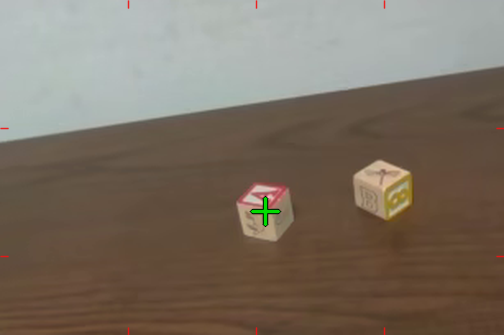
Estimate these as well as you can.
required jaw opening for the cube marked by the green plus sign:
41 mm
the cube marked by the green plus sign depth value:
382 mm
